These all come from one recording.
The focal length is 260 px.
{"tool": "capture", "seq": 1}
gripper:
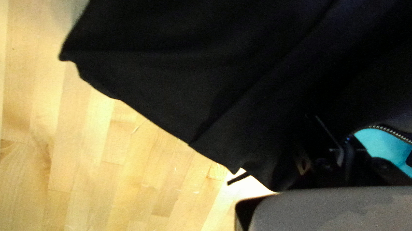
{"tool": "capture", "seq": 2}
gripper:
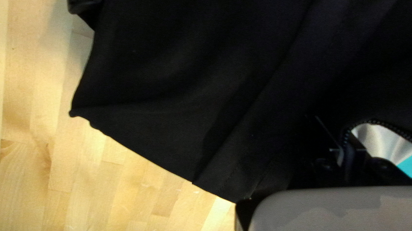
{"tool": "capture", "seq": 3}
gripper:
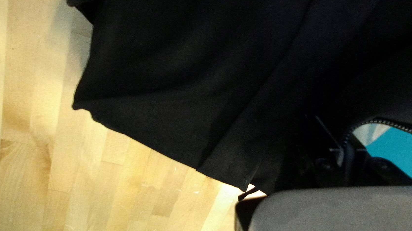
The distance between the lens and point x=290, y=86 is 19 centimeters.
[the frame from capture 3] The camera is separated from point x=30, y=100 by 30 centimeters.
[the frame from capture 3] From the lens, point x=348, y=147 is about 12 centimeters away.
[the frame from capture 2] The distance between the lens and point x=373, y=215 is 7 centimeters.
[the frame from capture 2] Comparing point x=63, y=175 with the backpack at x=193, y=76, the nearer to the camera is the backpack at x=193, y=76.
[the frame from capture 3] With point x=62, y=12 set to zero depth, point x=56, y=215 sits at 11 centimeters.
